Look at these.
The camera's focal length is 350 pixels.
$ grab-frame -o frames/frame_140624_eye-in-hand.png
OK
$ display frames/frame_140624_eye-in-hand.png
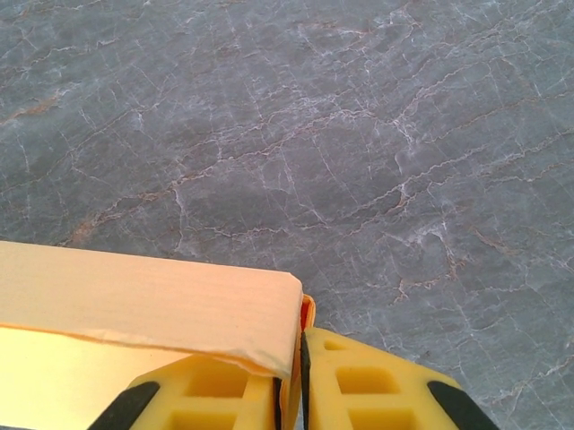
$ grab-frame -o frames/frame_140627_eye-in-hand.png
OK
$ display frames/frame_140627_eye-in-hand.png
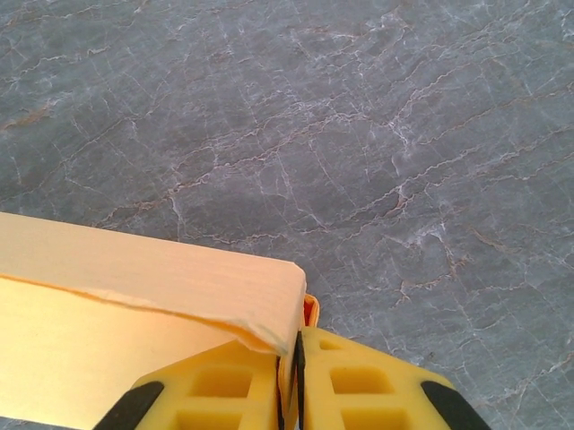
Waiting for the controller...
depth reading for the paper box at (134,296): 9.3 cm
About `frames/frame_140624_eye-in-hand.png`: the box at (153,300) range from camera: 8.9 cm
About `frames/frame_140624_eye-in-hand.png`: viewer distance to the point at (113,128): 23.4 cm
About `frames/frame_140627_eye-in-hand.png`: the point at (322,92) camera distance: 23.4 cm
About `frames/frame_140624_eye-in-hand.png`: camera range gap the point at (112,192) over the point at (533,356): 3.9 cm
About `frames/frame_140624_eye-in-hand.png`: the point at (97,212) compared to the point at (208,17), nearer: The point at (97,212)
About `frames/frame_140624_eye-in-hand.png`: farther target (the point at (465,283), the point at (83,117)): The point at (83,117)
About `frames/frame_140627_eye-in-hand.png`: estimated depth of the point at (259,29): 25.1 cm
